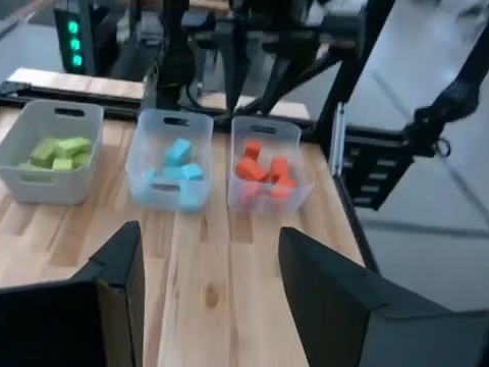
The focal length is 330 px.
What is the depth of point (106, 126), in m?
0.714
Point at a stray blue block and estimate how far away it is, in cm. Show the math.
Location: (177, 154)
Edge pixels: (165, 152), (191, 152)
Span in pixels = 191 - 165 = 26 px
Actual span ≈ 5.2 cm
Depth = focal length · actual span / span in pixels = 330 · 5.2 / 26 = 66.0 cm
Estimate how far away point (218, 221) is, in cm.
55.8
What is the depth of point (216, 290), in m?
0.467
